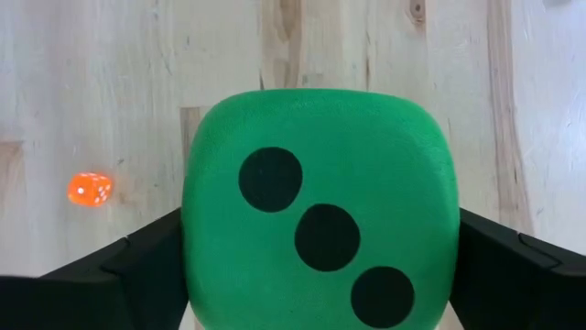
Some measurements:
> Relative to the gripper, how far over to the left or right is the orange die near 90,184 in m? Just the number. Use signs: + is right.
-0.112
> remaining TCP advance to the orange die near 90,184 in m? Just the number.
0.040
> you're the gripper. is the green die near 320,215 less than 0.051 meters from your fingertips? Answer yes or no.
yes
